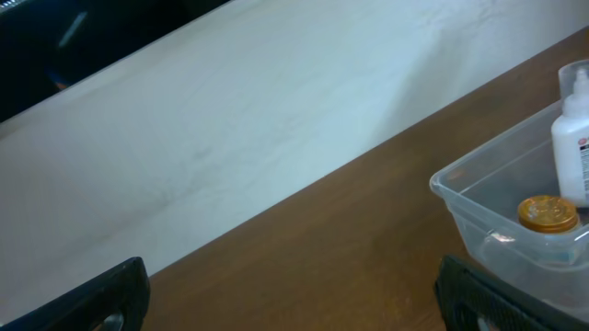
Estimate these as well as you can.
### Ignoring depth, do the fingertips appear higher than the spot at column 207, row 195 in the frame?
no

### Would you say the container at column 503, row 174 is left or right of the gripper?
right

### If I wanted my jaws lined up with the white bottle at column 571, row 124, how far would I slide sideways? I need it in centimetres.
right 25.1 centimetres

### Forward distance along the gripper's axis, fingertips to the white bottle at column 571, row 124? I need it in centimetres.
approx. 18.8 centimetres

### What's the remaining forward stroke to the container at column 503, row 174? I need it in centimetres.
approx. 20.8 centimetres

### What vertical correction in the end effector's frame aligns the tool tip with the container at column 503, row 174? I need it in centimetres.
down 7.3 centimetres

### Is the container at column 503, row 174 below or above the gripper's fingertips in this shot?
above

